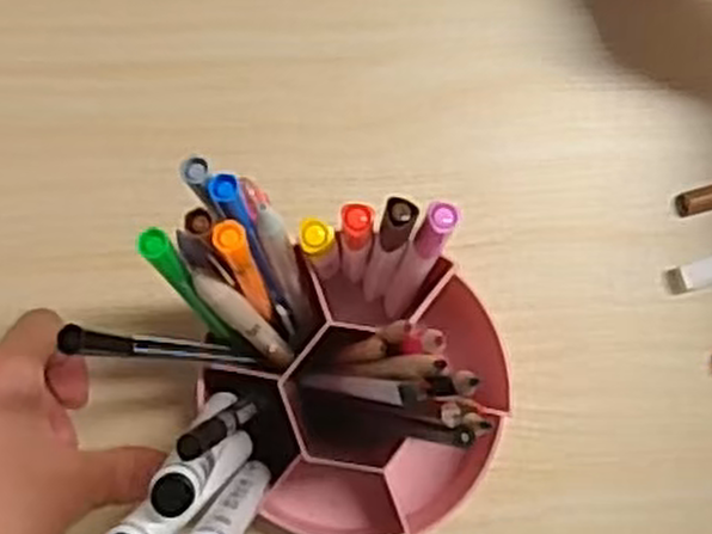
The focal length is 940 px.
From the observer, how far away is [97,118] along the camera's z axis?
0.482m

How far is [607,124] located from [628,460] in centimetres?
16.5

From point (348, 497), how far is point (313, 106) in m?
0.193

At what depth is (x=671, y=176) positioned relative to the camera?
1.525ft

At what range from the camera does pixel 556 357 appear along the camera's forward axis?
0.461 m

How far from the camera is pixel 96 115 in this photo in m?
0.482

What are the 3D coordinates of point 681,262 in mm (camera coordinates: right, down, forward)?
(162, -4, 462)

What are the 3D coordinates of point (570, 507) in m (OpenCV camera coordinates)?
(0.103, 0.113, 0.457)

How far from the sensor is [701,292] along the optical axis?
18.13 inches

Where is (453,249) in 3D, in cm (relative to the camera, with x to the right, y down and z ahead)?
(4.9, -1.0, 46.5)

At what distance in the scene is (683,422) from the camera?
463mm

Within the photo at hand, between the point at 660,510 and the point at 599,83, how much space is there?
21.3cm

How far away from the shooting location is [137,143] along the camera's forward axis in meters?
0.482

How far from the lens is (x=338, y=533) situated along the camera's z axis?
43.2 centimetres

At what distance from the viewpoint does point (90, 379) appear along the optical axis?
0.452 meters
